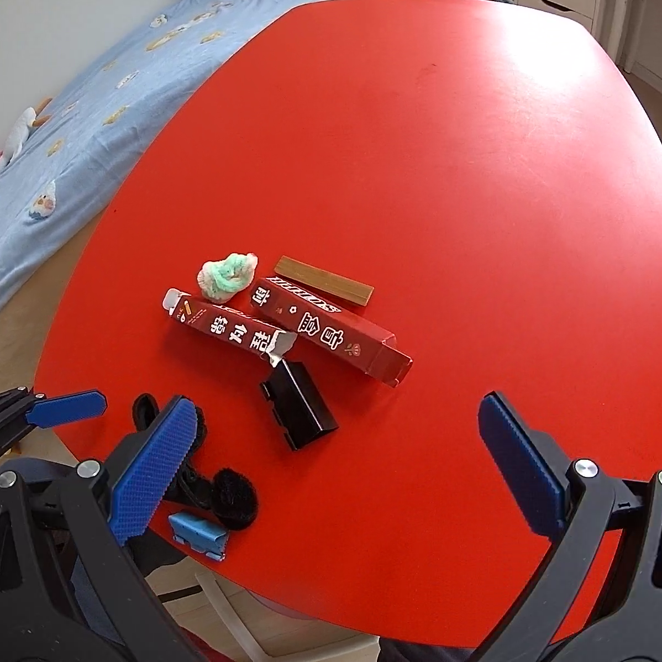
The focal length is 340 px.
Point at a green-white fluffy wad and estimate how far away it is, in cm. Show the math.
Position in the image: (226, 275)
Edge pixels: (199, 288), (255, 269)
Span in pixels = √((255 - 199)² + (288 - 269)²) = 59 px
Physical span ≈ 3.5 cm
Depth = focal length × physical span / span in pixels = 340 × 3.5 / 59 = 20.2 cm
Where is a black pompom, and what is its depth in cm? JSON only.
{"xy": [236, 500], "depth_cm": 13.8}
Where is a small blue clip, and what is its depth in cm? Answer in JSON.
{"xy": [200, 538], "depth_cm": 13.5}
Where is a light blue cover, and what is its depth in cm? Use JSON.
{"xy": [114, 88], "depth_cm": 68.9}
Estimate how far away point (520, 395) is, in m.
0.14
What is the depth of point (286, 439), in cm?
16.2
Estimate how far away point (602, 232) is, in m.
0.17
